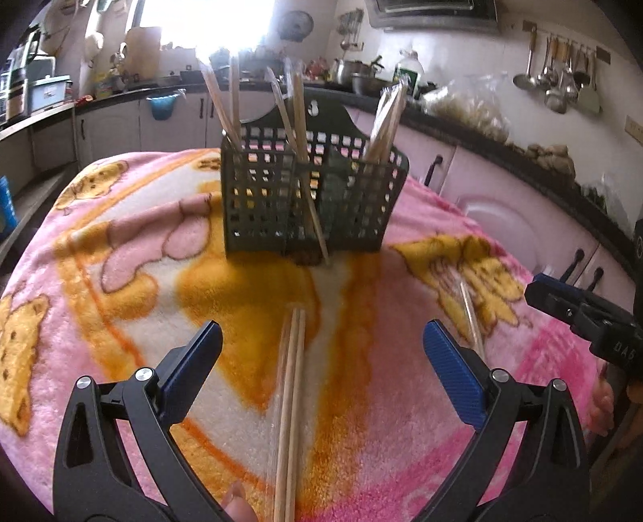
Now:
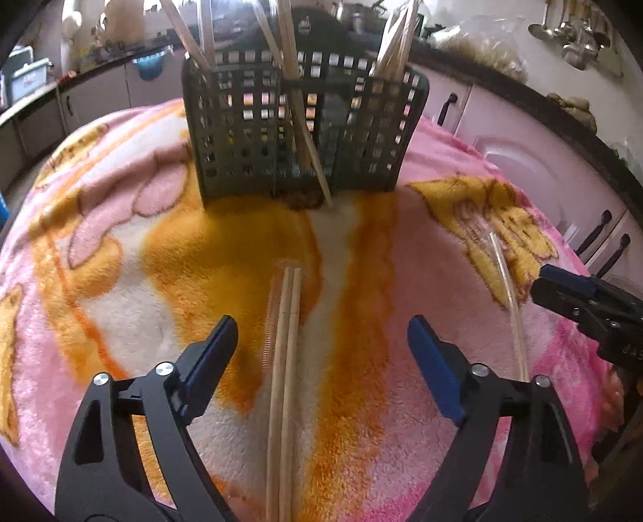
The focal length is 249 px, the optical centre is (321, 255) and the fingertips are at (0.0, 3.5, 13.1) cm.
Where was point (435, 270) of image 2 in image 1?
[410, 313]
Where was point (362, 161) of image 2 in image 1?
[354, 227]
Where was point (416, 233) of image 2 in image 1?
[396, 285]
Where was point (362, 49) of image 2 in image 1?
[358, 129]
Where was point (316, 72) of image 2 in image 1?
[320, 150]
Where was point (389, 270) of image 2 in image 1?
[372, 312]
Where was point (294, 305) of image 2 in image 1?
[300, 336]
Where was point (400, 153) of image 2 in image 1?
[384, 221]
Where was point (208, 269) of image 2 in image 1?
[233, 307]
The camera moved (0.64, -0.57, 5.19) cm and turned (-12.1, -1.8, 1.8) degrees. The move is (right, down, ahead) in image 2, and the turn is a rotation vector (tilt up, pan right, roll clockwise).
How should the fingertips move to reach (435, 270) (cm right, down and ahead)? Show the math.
Match in image 1: (410, 313)
Lens distortion: too large to triangulate
Estimated depth ≈ 16.9 cm
Right of the camera ≈ 8.4 cm
Down from the camera ≈ 1.0 cm
Offset = (right, down, depth) - fingertips = (8.4, 1.0, 16.9) - (0.0, 3.5, 13.1) = (8.4, -2.5, 3.8) cm
If I closed now, would that point be between the fingertips? no
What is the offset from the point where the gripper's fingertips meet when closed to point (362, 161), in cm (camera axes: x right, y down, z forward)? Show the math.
Match in image 1: (354, 227)
Lens distortion: small
Corrected for the turn = (354, 227) rotated by (12.1, 1.8, -1.8) degrees = (362, 170)
Parallax in y = 170 - 161 = 9 px, too small to triangulate
Estimated depth ≈ 19.5 cm
Right of the camera ≈ 3.5 cm
Down from the camera ≈ -7.9 cm
Offset = (right, down, depth) - fingertips = (3.5, -7.9, 19.5) - (0.0, 3.5, 13.1) = (3.5, -11.4, 6.4) cm
If I closed now, would that point be between the fingertips? no
